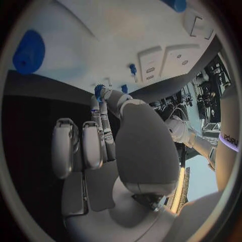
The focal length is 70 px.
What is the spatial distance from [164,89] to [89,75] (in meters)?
0.382

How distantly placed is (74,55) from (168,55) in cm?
19.4

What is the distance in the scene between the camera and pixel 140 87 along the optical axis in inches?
10.48

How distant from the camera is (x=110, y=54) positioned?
10.1cm

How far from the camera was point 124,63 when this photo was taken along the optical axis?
5.17 inches

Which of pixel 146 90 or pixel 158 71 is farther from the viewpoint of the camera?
pixel 146 90

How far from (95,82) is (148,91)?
0.266 m

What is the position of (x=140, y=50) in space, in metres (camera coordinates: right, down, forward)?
(0.042, -0.111, 0.102)

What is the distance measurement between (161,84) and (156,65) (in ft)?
0.535

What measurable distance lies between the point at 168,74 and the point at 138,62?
142 mm

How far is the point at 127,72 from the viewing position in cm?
16.5

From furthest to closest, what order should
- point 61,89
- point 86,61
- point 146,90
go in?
point 146,90
point 61,89
point 86,61

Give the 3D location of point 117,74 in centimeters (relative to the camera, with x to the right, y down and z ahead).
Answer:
(-0.5, -9.8, 16.4)

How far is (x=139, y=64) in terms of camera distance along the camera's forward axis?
14.2 cm

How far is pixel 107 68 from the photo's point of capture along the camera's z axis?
0.442 feet

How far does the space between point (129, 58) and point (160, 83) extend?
0.686 ft

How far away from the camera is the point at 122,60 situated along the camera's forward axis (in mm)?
123

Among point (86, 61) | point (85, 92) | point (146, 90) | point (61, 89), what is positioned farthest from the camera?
point (146, 90)

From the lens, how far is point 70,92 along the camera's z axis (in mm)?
163

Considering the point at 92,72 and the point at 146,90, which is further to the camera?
the point at 146,90

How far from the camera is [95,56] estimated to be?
0.097 metres

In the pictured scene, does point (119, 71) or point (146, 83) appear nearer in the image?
point (119, 71)

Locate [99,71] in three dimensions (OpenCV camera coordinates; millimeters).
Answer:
(-44, -91, 135)
